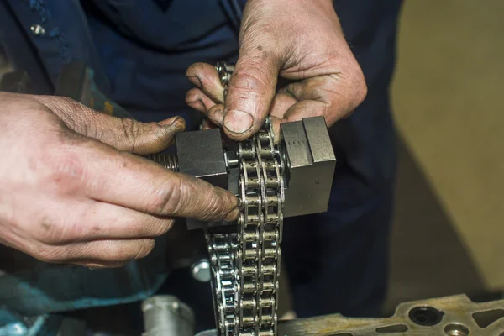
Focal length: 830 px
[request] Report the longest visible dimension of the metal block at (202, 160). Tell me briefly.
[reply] Roughly 53 mm at its longest.
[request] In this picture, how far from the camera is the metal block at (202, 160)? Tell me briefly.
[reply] The metal block at (202, 160) sits about 456 mm away.
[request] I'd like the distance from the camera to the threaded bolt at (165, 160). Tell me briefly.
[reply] Its depth is about 473 mm.
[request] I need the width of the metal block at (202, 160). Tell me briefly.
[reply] Somewhere near 26 mm.
